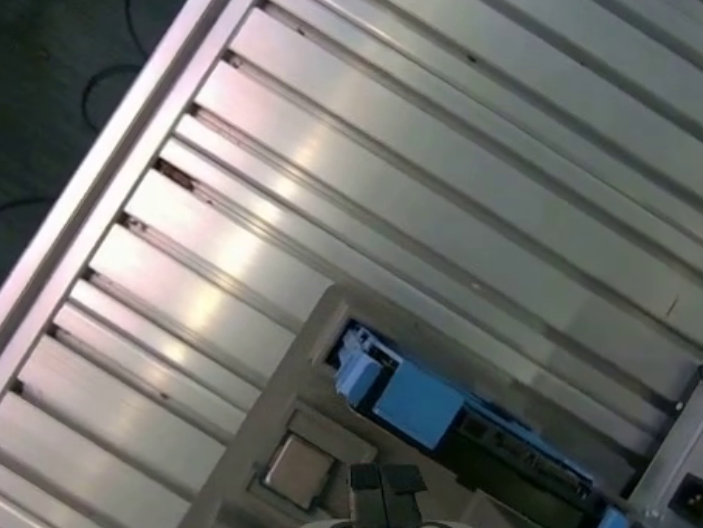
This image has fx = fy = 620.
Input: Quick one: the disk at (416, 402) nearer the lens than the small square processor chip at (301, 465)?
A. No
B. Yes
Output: B.
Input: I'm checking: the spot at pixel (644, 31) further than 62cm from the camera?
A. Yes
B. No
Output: B.
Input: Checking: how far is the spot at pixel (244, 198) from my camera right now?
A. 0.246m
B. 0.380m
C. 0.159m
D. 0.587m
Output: B.
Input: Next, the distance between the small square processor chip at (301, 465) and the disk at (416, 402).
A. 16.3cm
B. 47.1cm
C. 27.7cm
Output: A.
